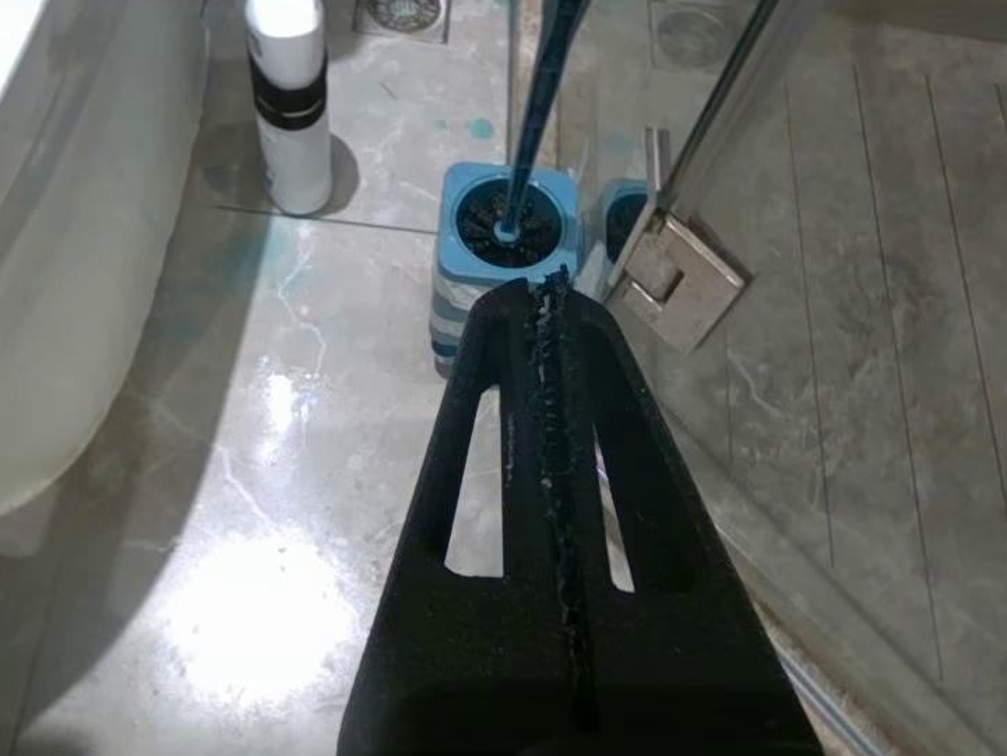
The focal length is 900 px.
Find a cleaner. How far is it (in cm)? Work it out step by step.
Location: (289, 77)
Opposite edges: (251, 74), (327, 68)
Size in the image = sqrt((327 - 251)^2 + (74 - 68)^2) = 76 px
Real size ≈ 5.9 cm
Distance = focal length * real size / size in the image = 900 * 5.9 / 76 = 69.9 cm
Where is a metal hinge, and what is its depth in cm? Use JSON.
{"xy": [682, 280], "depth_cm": 49.6}
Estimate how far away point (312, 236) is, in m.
0.838
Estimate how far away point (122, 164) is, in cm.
70.6
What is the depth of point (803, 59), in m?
0.352
